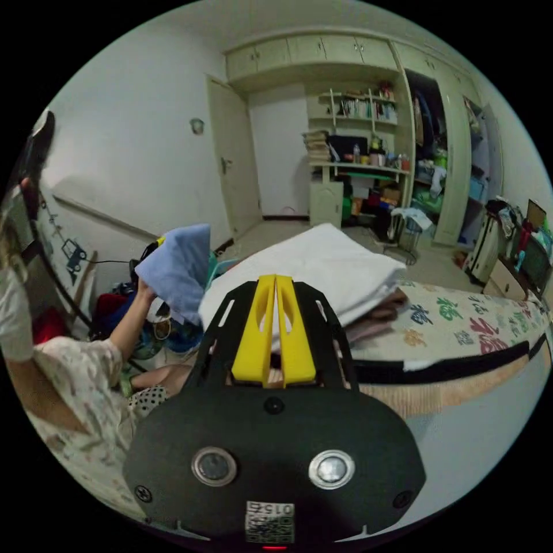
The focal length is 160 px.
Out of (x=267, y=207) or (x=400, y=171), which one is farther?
(x=267, y=207)

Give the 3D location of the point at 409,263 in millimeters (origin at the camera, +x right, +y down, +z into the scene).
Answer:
(2100, -267, 2058)

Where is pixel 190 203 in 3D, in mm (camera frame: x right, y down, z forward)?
(-1213, -1096, 2009)

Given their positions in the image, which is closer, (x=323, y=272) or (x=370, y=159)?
(x=323, y=272)

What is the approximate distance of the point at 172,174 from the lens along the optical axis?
5.214 ft

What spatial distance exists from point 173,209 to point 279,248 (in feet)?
6.594

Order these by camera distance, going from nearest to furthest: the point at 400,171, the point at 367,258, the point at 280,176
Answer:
the point at 367,258 → the point at 400,171 → the point at 280,176

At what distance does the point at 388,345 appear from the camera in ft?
1.256

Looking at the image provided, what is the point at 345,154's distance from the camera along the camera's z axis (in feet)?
7.256

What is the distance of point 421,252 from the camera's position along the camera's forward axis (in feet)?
7.293

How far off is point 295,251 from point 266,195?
3709 millimetres

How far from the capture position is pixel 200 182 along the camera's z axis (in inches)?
80.57

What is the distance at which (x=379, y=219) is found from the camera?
2634mm

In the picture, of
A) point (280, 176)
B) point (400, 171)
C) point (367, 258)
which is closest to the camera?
point (367, 258)

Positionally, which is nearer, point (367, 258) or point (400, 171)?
point (367, 258)

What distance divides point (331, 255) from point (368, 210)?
3151 mm

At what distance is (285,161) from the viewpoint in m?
2.967

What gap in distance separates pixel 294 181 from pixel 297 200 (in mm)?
442

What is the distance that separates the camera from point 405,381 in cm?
29.9

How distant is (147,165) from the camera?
4.031 feet

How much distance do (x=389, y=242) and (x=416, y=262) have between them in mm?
594

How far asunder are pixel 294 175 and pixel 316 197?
0.940 m

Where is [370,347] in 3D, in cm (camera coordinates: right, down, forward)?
(26.1, 18.4, 38.9)
